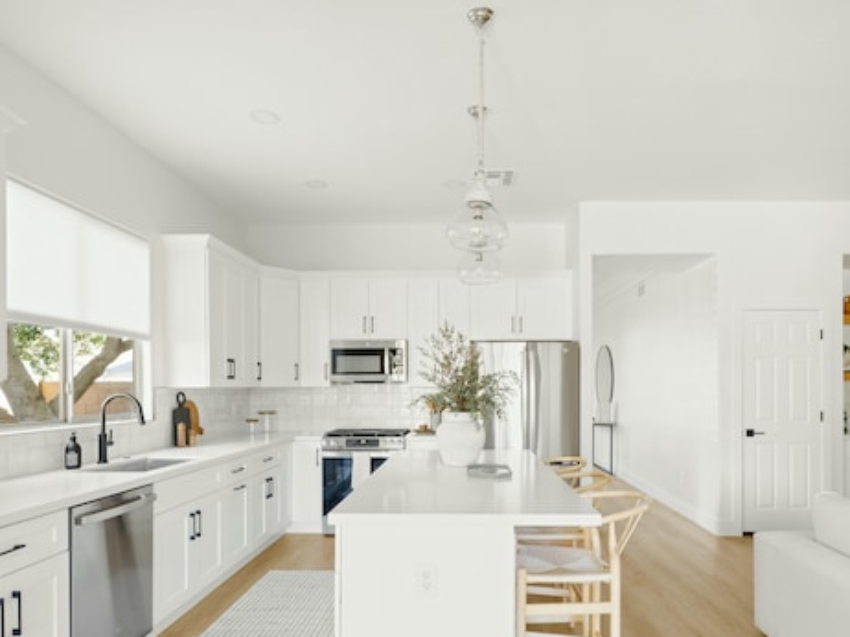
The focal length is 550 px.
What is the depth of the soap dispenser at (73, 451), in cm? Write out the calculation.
Endpoints: (72, 432), (72, 469)
Actual size ≈ 20.0 cm
Apparent size = 469 - 432 = 37 px
Distance = focal length · actual size / apparent size = 550 · 20.0 / 37 = 297.3 cm
